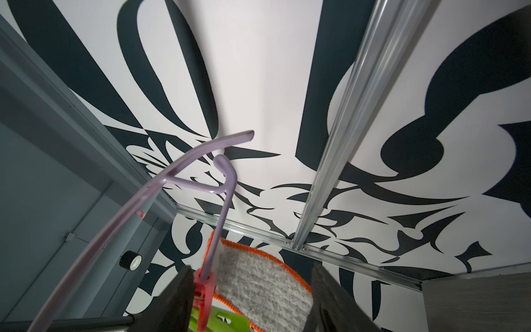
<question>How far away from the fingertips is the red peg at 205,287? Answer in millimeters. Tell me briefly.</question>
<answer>The red peg at 205,287 sits 26 mm from the gripper's fingertips.</answer>
